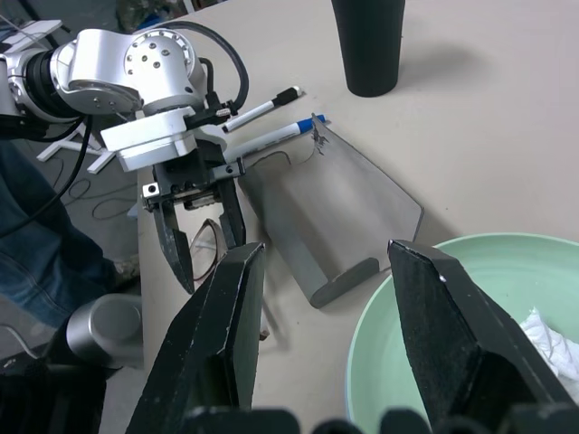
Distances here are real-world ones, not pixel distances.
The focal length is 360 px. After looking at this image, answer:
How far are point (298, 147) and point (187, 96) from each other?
0.142m

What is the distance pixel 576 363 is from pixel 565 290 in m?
0.043

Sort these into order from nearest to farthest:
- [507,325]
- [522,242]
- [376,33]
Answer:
[507,325] → [522,242] → [376,33]

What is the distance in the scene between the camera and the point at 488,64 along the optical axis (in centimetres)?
39.0

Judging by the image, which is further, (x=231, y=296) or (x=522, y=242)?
(x=522, y=242)

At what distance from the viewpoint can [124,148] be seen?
0.730ft

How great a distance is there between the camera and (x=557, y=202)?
0.271 metres

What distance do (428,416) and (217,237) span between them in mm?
263

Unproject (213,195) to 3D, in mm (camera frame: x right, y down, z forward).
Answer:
(-58, -18, 283)

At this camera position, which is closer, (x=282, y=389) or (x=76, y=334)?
(x=282, y=389)

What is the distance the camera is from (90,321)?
39.0cm

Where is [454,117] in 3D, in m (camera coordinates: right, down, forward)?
(0.168, -0.101, 0.351)

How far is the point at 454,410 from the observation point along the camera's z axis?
0.067m

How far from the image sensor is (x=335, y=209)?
31.1cm

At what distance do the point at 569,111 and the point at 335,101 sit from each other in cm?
22.6

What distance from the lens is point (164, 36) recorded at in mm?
279

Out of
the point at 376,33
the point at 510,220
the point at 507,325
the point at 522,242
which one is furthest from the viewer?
the point at 376,33

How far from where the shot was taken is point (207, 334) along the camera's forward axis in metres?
0.064

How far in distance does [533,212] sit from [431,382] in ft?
0.837

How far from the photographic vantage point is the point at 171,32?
28.5cm

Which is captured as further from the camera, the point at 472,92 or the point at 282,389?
the point at 472,92

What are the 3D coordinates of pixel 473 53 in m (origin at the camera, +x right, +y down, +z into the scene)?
(0.218, -0.191, 0.408)

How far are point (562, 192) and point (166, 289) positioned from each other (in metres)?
0.327
